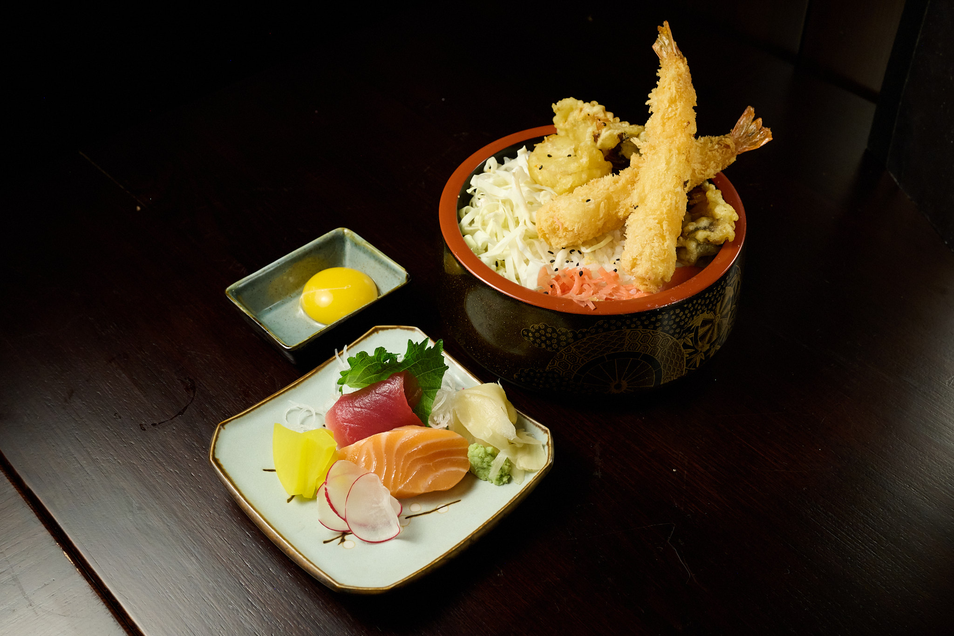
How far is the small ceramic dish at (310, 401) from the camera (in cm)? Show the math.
Endpoints: (294, 561), (527, 416)
Real span ≈ 14.9 cm
Span in the image = √((527 − 294)² + (561 − 416)²) = 274 px
Focal length ≈ 1160 px
Depth = focal length × real span / span in the image = 1160 × 14.9 / 274 = 63.1 cm
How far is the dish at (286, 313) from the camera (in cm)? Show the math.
Endpoints: (259, 331), (376, 248)
Real span ≈ 8.9 cm
Span in the image = √((376 − 259)² + (331 − 248)²) = 143 px
Depth = focal length × real span / span in the image = 1160 × 8.9 / 143 = 72.2 cm
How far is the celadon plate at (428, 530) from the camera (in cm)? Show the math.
Endpoints: (314, 577), (529, 417)
Real span ≈ 14.5 cm
Span in the image = √((529 − 314)² + (577 − 417)²) = 268 px
Depth = focal length × real span / span in the image = 1160 × 14.5 / 268 = 62.8 cm
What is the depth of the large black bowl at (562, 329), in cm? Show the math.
Endpoints: (441, 259), (744, 259)
Real span ≈ 18.5 cm
Span in the image = 744 − 441 = 303 px
Depth = focal length × real span / span in the image = 1160 × 18.5 / 303 = 70.8 cm
